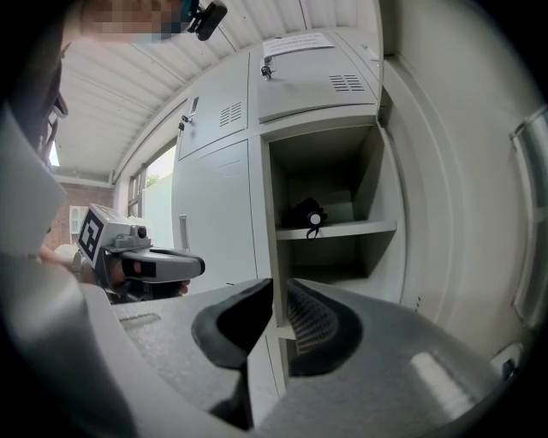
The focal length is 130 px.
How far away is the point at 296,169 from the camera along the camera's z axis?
1.801 feet

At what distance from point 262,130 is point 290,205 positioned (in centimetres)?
41.6

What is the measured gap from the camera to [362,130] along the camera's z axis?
0.27 meters

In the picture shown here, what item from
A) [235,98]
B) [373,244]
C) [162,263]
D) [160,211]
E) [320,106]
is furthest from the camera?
[160,211]

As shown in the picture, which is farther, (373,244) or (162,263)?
(373,244)

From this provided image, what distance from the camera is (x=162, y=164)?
1681 millimetres

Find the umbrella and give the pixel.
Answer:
[303,215]

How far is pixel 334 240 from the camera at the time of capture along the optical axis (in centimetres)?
57.1

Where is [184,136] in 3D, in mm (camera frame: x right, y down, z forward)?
(-304, -268, 339)

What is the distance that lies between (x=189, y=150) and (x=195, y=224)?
22.9 centimetres

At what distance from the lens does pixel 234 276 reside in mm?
265

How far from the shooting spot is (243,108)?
0.27 metres

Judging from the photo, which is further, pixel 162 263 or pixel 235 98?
pixel 235 98

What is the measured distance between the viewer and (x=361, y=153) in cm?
35.8

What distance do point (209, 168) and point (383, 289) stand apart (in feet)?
1.84

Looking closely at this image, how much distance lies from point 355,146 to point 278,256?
41.4cm

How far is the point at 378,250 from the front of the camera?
0.31 meters

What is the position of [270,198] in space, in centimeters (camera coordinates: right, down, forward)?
(-1.1, -3.6, 26.4)
